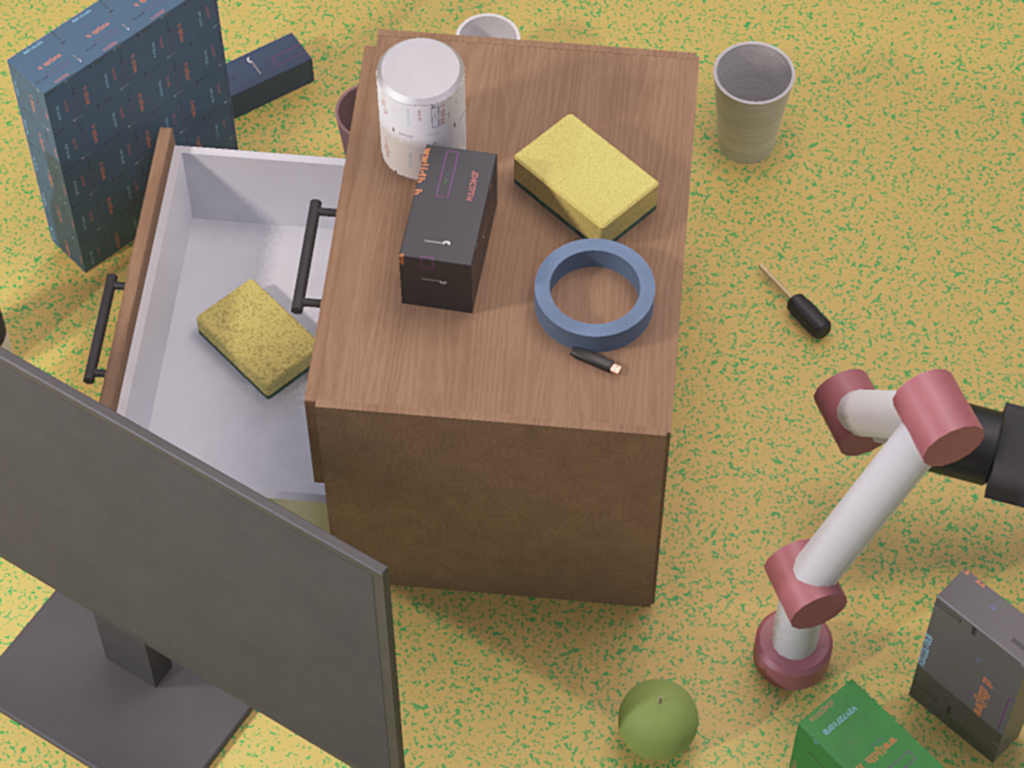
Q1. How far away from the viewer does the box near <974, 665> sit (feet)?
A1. 7.1 feet.

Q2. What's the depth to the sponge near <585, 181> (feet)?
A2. 7.2 feet.

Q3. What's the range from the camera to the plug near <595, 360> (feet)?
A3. 7.0 feet.

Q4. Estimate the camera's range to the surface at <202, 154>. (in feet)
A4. 8.1 feet.

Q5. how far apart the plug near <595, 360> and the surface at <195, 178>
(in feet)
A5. 1.9 feet.

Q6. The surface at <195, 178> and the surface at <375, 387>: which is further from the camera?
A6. The surface at <195, 178>.

